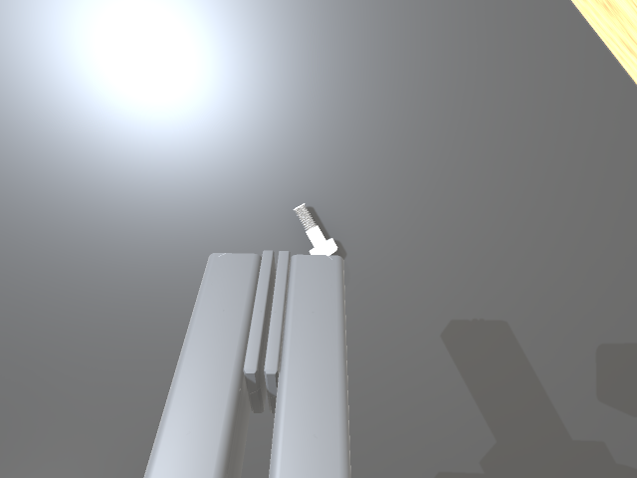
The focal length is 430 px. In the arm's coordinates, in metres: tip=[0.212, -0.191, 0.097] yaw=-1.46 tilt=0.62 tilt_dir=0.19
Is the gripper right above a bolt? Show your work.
Bolt: at (316, 234)
Spot straight below the gripper: (319, 221)
Offset right in the picture ~ -0.002 m
Offset up in the picture ~ -0.006 m
Picture right, in the arm's axes = (cos(yaw), sin(yaw)) = (cos(-1.46), sin(-1.46)) = (0.111, -0.994)
Picture up, in the arm's axes = (-sin(yaw), cos(yaw)) = (0.994, 0.111)
Move = offset right * picture right + offset up * picture up = -0.002 * (0.111, -0.994) + (-0.006) * (0.994, 0.111) = (-0.006, 0.001) m
Goal = tip + move = (0.212, -0.191) + (-0.006, 0.001) = (0.206, -0.190) m
Distance to move = sqrt((-0.006)**2 + 0.001**2) = 0.006 m
Lined up (within 0.02 m)? 0.006 < 0.02, so yes
